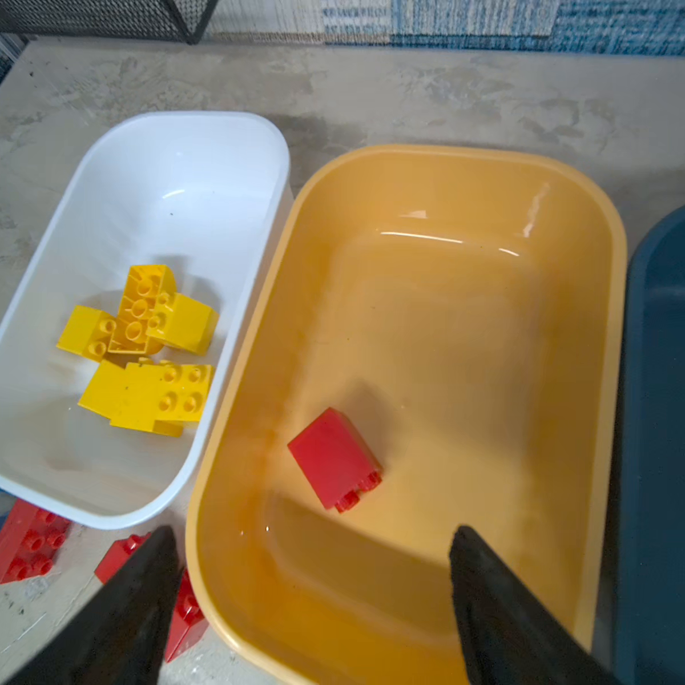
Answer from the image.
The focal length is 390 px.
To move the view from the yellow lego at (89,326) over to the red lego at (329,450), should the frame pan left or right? right
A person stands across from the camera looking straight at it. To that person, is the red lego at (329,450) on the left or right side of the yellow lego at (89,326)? left
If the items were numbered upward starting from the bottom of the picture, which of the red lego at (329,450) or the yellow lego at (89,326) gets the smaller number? the red lego
